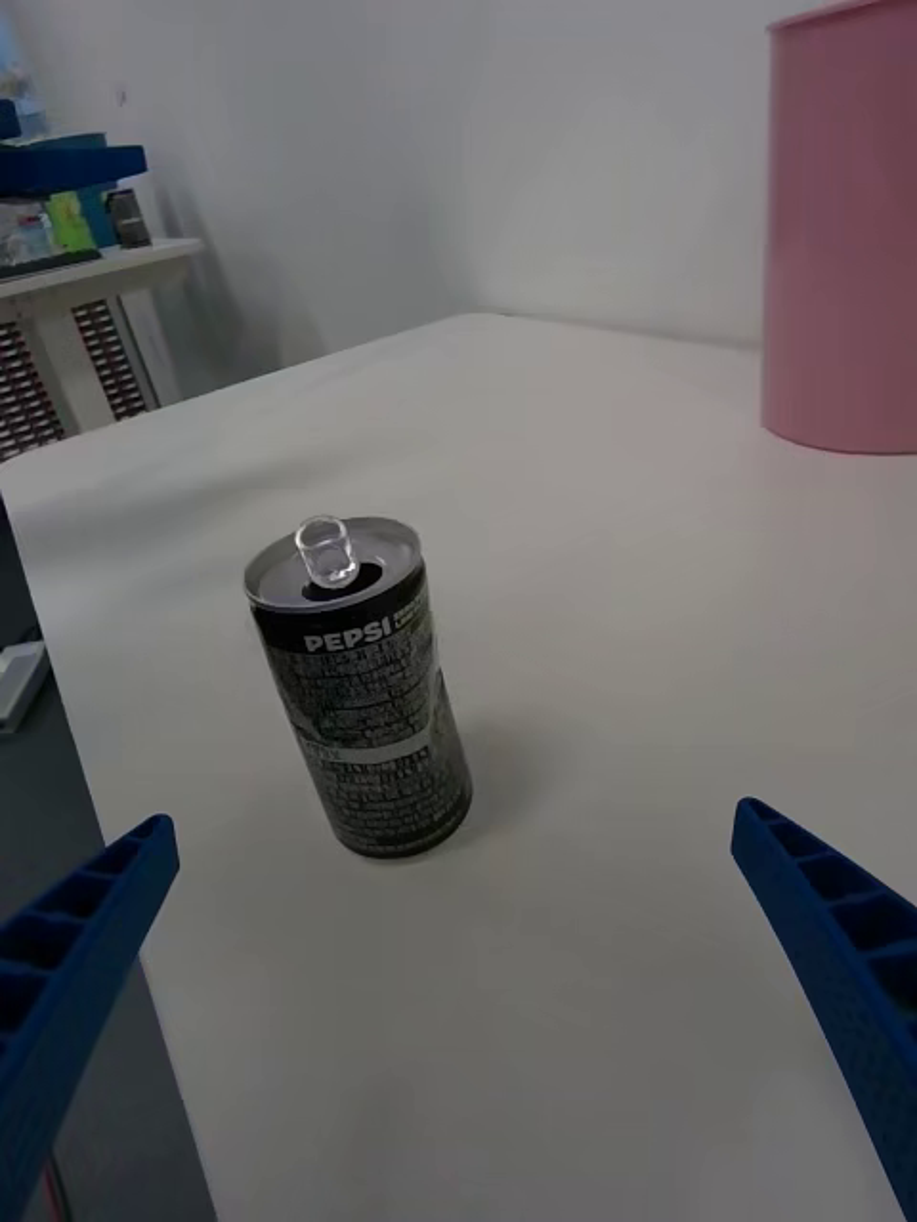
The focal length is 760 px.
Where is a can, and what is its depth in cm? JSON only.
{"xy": [363, 690], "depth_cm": 20.8}
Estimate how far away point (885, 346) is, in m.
0.411
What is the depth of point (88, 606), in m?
0.450
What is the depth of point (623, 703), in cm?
29.7
